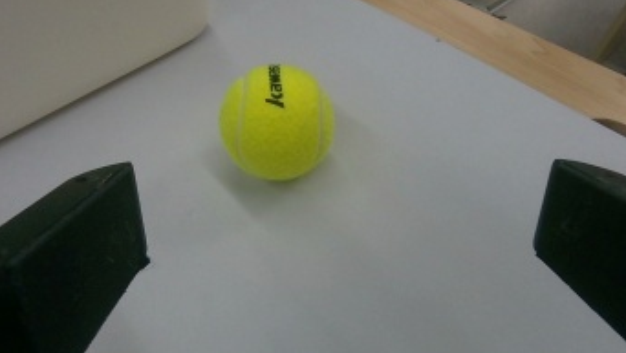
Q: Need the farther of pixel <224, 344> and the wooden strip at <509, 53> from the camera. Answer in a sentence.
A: Comparing pixel <224, 344> with the wooden strip at <509, 53>, the object at greater depth is the wooden strip at <509, 53>.
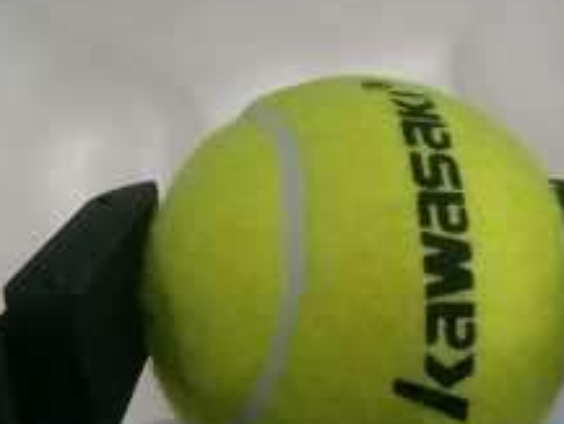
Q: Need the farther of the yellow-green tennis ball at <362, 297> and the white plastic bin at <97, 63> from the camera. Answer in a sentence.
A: Comparing the yellow-green tennis ball at <362, 297> with the white plastic bin at <97, 63>, the object at greater depth is the white plastic bin.
